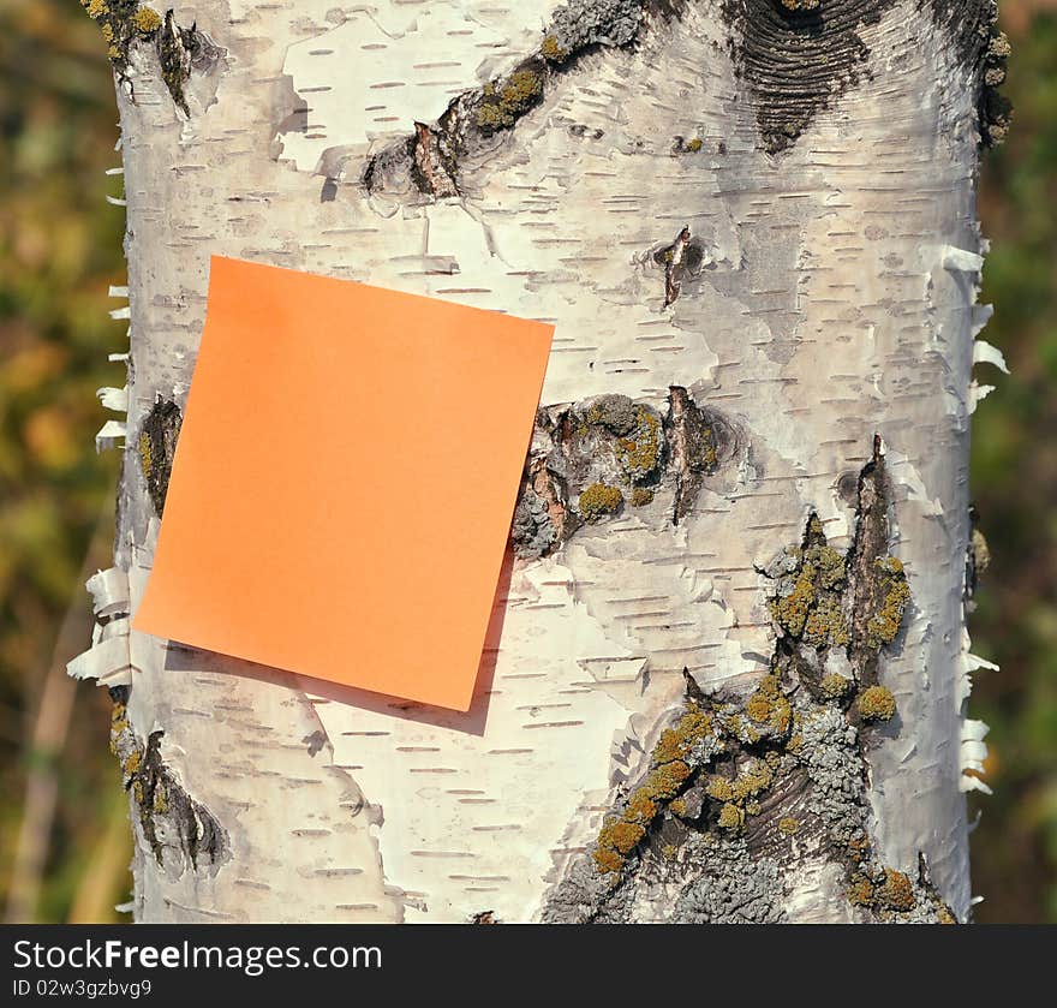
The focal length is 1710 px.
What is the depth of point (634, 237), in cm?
32.6
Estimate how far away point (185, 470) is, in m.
0.343
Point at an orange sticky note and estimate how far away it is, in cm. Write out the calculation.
Location: (346, 479)
Opposite edges: (306, 674), (382, 288)
Apparent size = √((382 − 306)² + (674 − 288)²) = 393 px
True size ≈ 7.6 cm
Distance from the camera = focal length × true size / apparent size = 1710 × 7.6 / 393 = 33.1 cm
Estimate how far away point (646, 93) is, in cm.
32.4
